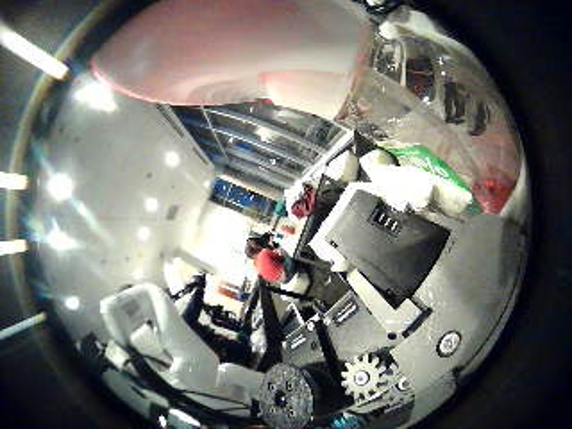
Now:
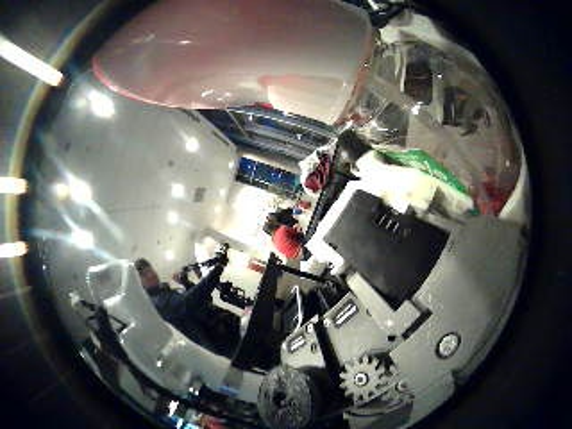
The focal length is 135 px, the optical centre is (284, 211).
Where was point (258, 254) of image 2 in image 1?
[230, 279]
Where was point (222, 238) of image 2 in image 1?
[191, 260]
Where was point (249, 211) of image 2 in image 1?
[220, 234]
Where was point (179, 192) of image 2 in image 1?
[153, 206]
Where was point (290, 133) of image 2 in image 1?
[265, 157]
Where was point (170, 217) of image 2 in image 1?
[142, 232]
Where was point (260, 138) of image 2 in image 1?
[237, 160]
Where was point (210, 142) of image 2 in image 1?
[189, 158]
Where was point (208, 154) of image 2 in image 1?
[186, 171]
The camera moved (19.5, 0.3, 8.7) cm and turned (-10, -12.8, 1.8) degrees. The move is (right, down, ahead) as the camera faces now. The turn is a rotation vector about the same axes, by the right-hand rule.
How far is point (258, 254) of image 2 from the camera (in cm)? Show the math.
In image 1: (230, 279)
Lens distortion: too large to triangulate
Depth by eye ≈ 619.0 cm
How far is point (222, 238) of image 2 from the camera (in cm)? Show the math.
In image 1: (191, 260)
Lens distortion: too large to triangulate
Depth by eye ≈ 595.5 cm
